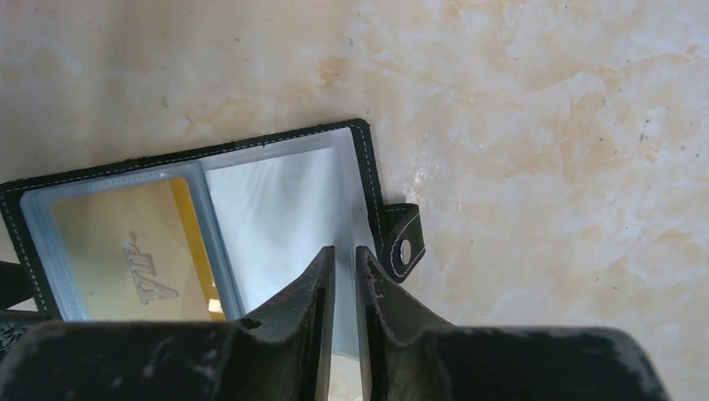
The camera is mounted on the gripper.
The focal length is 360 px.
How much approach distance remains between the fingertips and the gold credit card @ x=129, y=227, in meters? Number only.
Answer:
0.008
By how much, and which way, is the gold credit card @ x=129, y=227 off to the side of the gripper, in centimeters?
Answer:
9.0 to the left
